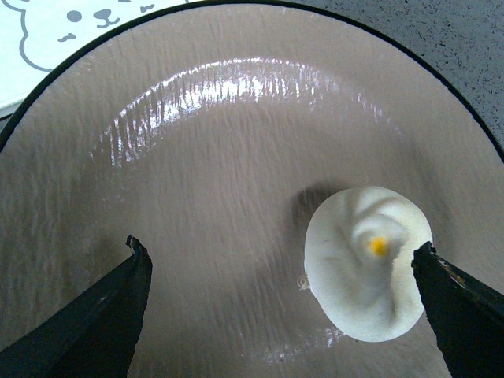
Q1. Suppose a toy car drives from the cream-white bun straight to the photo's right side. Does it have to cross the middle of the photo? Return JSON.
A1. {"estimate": "no"}

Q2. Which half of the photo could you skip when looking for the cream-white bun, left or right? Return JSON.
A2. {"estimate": "left"}

